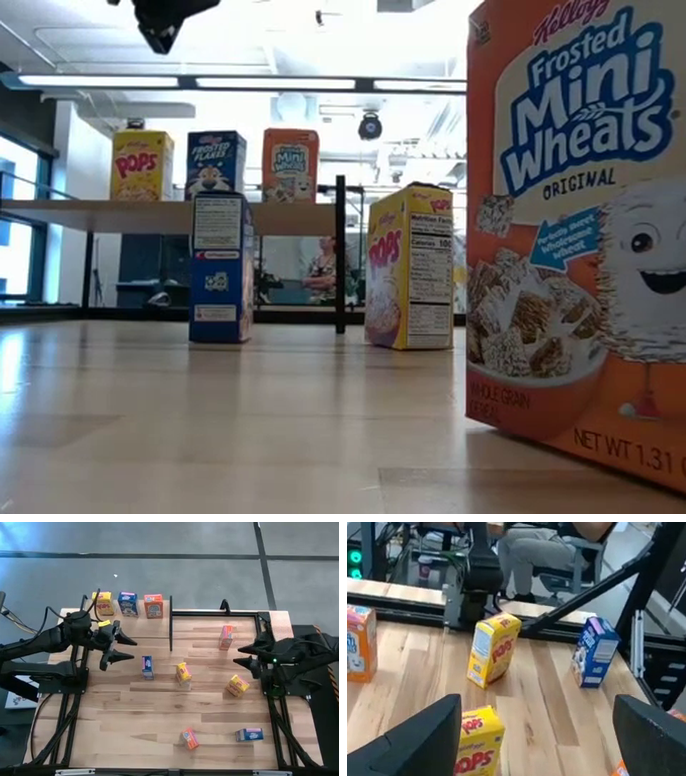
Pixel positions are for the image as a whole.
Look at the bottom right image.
What forward distance along the approach axis separates the fingertips from the yellow box at pixel (475, 752)?
A. 30 centimetres
B. 21 centimetres
B.

The gripper must shift which way to line up with the yellow box at pixel (475, 752), left or right?
A. left
B. right
A.

How far is the yellow box at pixel (475, 752) displaced vertically from the end effector's aim, in the end effector frame?
A. 17 centimetres up
B. 17 centimetres down
B.

